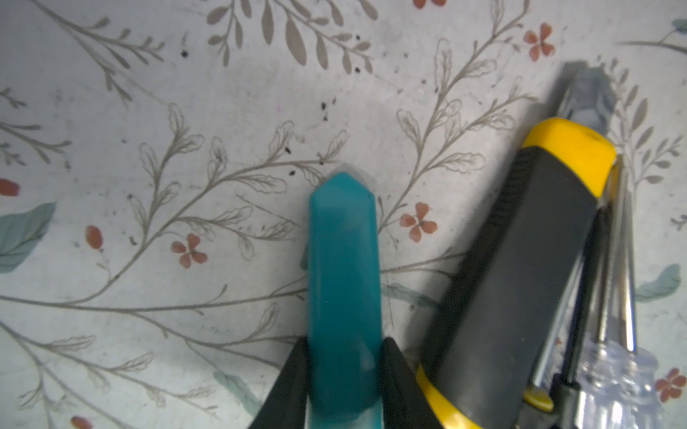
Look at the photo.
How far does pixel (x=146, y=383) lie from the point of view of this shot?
9.5 cm.

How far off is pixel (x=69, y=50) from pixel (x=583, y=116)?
17.6 cm.

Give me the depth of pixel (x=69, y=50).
7.9 cm.

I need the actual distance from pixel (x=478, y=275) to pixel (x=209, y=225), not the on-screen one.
9.9 cm.

